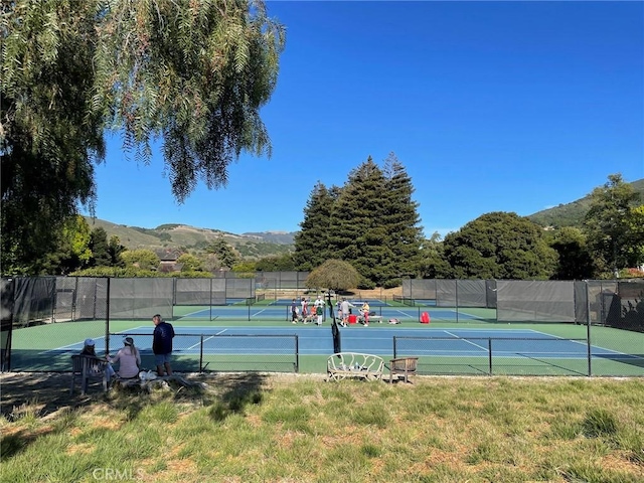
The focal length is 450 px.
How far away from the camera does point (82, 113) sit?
230 inches

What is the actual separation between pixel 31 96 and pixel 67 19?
1085 mm

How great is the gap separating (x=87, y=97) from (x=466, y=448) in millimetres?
6278

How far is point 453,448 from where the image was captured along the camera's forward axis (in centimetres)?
571

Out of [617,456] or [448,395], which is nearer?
[617,456]

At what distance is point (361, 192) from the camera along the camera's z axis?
67250 mm

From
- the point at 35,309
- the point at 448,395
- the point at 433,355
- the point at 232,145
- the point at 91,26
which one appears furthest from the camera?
the point at 35,309

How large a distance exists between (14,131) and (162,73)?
2.44m

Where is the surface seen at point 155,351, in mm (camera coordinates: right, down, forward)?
(-3705, 2451, 10016)

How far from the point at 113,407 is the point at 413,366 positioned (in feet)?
20.9

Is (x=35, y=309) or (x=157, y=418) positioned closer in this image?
(x=157, y=418)

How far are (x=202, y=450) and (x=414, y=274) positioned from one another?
5969cm

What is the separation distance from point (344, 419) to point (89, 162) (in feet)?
18.1

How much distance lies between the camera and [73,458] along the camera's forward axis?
5.07 meters

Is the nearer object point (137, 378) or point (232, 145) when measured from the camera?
point (232, 145)

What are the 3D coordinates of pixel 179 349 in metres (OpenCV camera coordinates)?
(-5.19, 3.95, 16.42)

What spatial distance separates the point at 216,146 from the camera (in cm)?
597

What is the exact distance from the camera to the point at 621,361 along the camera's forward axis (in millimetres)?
14391

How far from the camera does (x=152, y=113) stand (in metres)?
4.61

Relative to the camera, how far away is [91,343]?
10.3 meters

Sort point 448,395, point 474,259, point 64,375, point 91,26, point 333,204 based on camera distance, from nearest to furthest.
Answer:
point 91,26 < point 448,395 < point 64,375 < point 474,259 < point 333,204

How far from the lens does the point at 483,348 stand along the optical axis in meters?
17.4

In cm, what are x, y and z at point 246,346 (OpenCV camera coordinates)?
(-285, 395, 1691)
